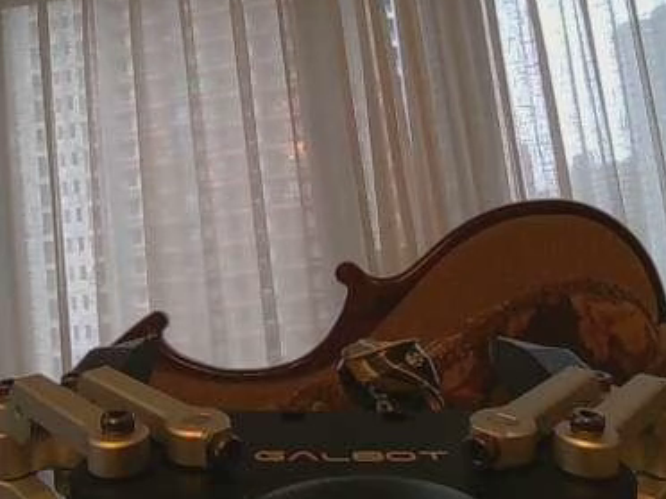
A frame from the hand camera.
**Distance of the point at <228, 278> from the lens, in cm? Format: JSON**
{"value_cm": 250.7}

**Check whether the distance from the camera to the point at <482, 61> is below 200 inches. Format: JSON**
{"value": true}

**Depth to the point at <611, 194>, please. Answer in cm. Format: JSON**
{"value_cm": 247.1}

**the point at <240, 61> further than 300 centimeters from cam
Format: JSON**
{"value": false}

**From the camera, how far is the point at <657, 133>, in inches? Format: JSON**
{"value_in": 97.1}

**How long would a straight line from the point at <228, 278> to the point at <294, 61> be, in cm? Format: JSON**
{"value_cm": 82.9}

